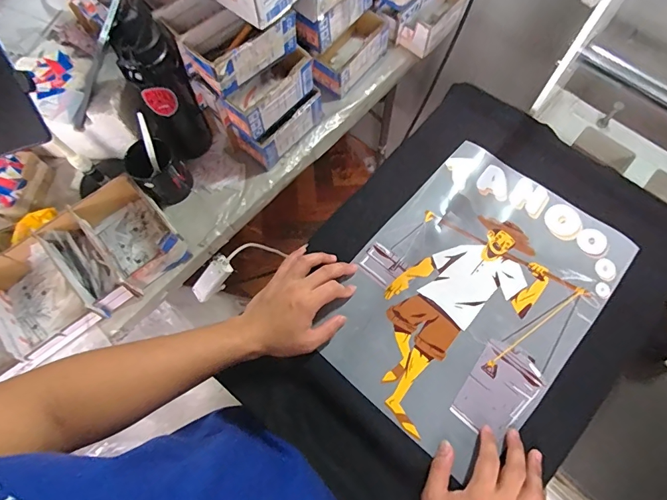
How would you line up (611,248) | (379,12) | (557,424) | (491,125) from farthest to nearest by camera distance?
(379,12), (491,125), (611,248), (557,424)

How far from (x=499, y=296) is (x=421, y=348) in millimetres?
127

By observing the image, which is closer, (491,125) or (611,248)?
(611,248)

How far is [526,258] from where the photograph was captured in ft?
1.82

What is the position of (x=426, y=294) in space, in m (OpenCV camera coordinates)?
(0.124, 0.060, 0.545)

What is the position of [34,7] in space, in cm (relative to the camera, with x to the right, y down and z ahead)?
(-70.0, -56.8, 94.6)

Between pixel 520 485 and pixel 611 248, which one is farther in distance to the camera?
pixel 611 248

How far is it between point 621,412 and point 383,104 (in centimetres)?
93.1

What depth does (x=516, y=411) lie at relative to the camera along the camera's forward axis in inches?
19.44

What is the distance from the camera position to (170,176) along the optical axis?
0.70 m

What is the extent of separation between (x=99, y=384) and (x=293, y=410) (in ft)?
0.78

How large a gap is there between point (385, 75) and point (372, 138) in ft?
2.65

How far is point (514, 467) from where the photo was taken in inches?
17.55

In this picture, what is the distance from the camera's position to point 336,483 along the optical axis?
509 mm

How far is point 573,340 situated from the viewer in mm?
520

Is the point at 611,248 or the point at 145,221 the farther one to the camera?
the point at 145,221

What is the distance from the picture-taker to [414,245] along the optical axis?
567 millimetres

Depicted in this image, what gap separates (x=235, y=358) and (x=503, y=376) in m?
0.33

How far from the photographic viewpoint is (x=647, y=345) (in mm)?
542

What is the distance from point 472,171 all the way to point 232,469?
0.49 meters

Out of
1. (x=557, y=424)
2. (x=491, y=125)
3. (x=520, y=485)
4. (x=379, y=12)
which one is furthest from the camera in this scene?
(x=379, y=12)

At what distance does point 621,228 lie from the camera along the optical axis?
22.23 inches

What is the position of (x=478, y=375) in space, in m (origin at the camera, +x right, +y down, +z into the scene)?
(0.179, 0.155, 0.507)
